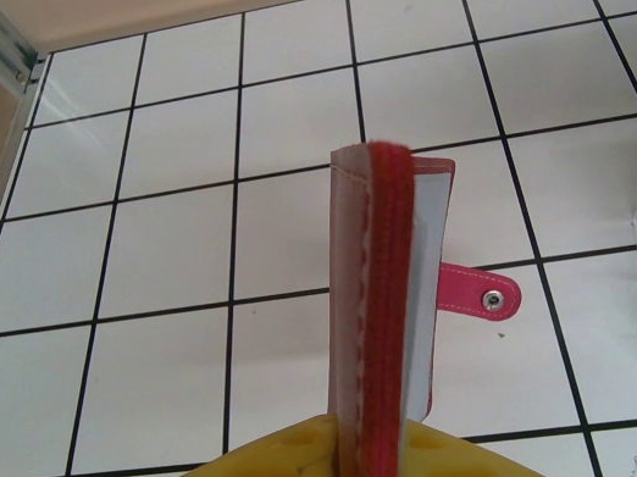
[INFO] depth reading for the red card holder at pixel (386, 277): 54mm.
[INFO] vertical aim offset for the red card holder at pixel (386, 277), gripper frame: 47mm up.
